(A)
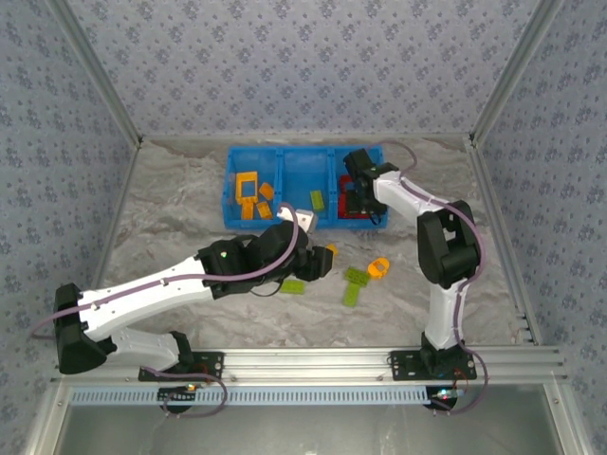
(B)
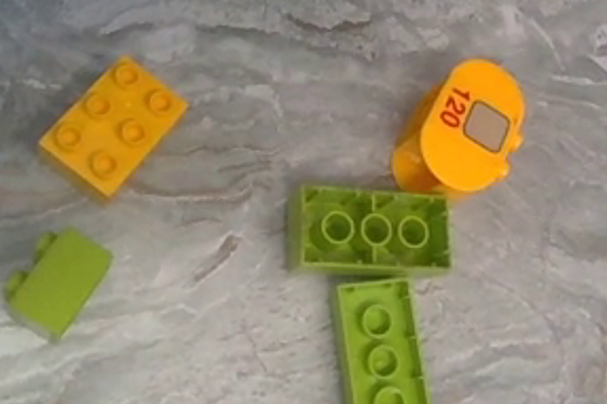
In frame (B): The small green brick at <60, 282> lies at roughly 0.27 m from the camera.
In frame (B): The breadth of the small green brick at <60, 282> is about 0.02 m.
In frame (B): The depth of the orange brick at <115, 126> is 0.31 m.
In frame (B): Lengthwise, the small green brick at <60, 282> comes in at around 0.03 m.
